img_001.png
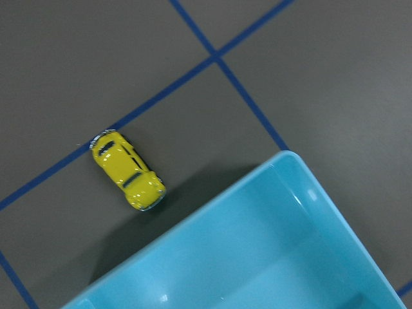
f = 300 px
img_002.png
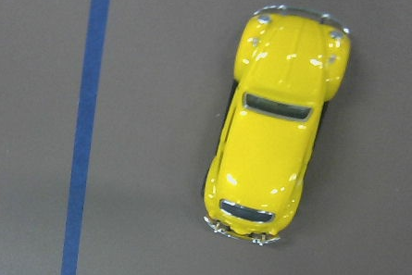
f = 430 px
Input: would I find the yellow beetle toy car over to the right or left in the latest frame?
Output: Right.
